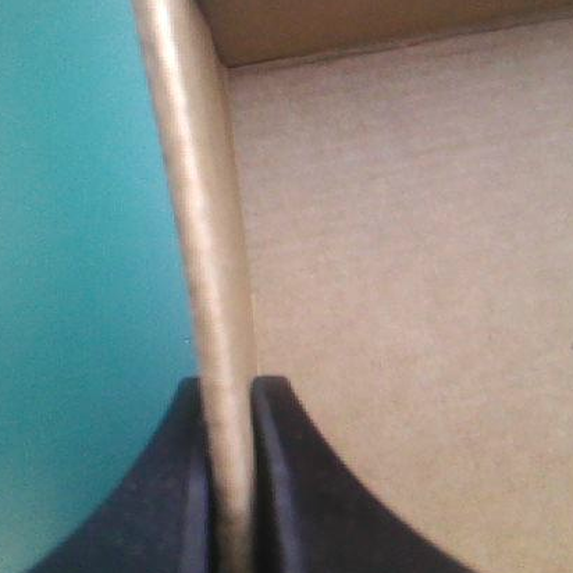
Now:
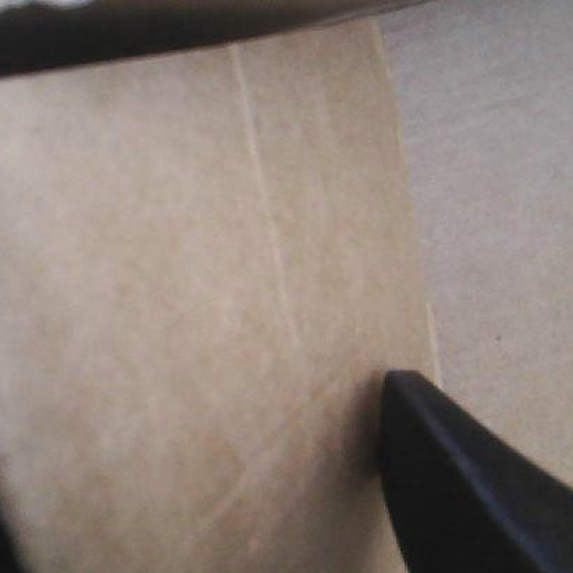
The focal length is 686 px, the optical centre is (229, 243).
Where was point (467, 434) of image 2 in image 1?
on the gripper
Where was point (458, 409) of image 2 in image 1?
on the gripper
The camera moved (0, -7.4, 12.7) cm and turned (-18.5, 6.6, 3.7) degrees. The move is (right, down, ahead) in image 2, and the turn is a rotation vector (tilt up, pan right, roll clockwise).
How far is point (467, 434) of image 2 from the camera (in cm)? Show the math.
In image 1: it moves with the camera, so can't triangulate
Depth ≈ 9.2 cm
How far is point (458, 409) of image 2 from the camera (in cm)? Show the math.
In image 1: it moves with the camera, so can't triangulate
Depth ≈ 10.1 cm
